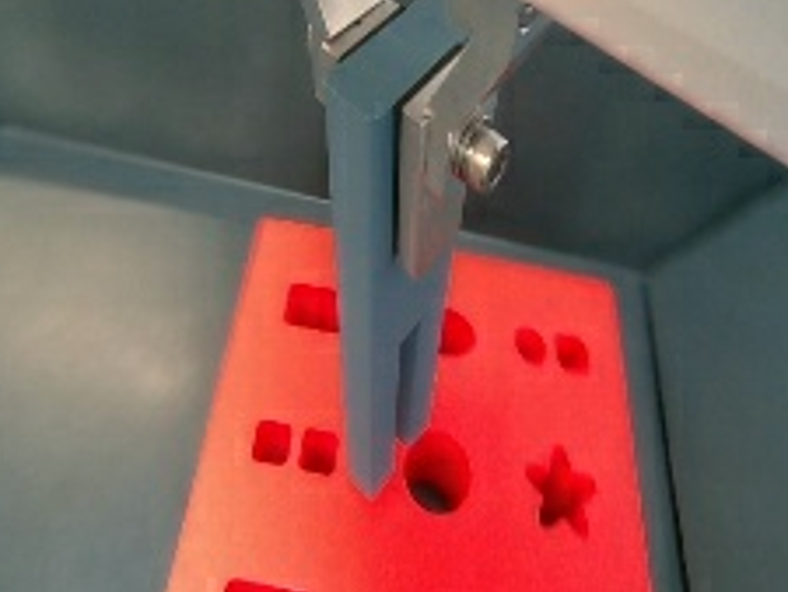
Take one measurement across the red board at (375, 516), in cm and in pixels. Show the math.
Actual span: about 22.5 cm
Opposite edges: (199, 487), (644, 561)
Span in pixels = sqrt((644 - 199)^2 + (561 - 487)^2) = 451 px
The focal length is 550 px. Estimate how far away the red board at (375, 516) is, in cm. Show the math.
Distance from the camera = focal length * actual span / span in pixels = 550 * 22.5 / 451 = 27.4 cm
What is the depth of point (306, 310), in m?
0.345
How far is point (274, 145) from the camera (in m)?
0.413
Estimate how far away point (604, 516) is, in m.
0.281
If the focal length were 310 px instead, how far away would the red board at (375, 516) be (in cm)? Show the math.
Distance from the camera = focal length * actual span / span in pixels = 310 * 22.5 / 451 = 15.5 cm
